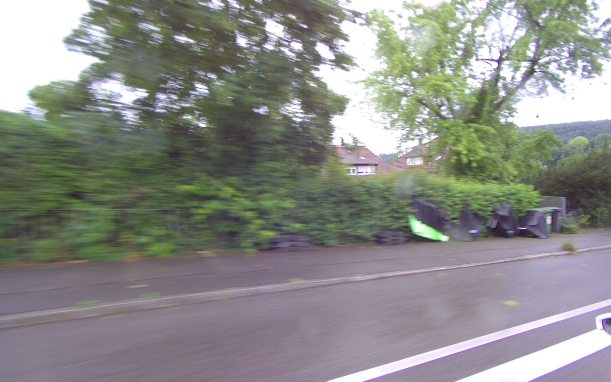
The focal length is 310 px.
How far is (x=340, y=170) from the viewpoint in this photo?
9.96 m

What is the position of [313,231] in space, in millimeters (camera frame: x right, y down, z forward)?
(146, 885, 7572)

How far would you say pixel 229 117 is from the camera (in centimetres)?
623

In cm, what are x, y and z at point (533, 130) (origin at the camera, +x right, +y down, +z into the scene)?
(2151, -577, 2993)

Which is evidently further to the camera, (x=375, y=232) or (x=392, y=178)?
(x=392, y=178)

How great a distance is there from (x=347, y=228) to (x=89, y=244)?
544cm

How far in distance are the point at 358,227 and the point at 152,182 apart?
16.2ft

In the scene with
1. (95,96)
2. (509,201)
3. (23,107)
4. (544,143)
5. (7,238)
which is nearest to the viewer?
(7,238)

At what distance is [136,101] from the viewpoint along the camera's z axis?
6464 millimetres

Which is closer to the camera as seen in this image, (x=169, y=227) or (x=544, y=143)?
(x=169, y=227)

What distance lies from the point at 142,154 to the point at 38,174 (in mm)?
1633

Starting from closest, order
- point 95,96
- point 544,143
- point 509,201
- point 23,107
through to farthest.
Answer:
point 95,96, point 23,107, point 509,201, point 544,143

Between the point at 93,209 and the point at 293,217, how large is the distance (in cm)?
390

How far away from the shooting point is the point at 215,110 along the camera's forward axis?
6.18 m

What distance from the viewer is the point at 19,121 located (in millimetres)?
5247

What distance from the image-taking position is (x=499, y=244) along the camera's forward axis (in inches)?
339

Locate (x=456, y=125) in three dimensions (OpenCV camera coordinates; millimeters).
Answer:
(6372, -2775, 13439)

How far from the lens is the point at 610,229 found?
520 inches

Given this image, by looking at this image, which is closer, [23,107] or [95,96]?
[95,96]

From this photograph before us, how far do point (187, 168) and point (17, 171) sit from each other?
8.63 feet

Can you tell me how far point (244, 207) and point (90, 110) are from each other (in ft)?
12.2

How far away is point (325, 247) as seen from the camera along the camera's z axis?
24.9ft

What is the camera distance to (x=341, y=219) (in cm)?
803
